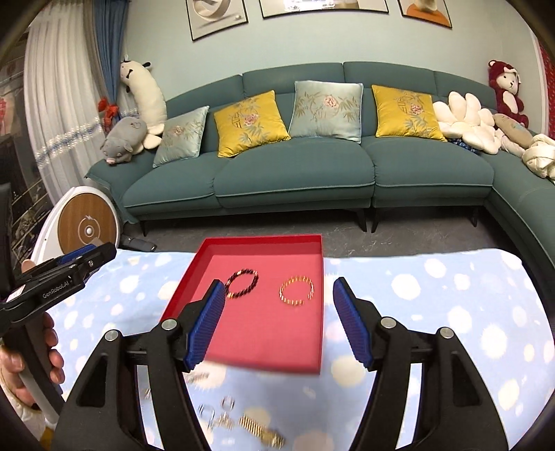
1. The red tray at pixel column 264, row 333 — depth in cm? No need to be exact. Digits only.
29
2. The point at column 227, row 140 — depth in cm? No need to be exact. Digits only.
115
3. The point at column 259, row 359 — depth in cm? No need to be exact. Digits only.
25
4. The point at column 254, row 222 — depth in cm? No need to be exact. Digits only.
124
5. The point at column 333, row 67 — depth in cm? No need to be exact. Digits only.
110
6. The point at column 241, row 301 — depth in cm? No need to be exact. Digits only.
34
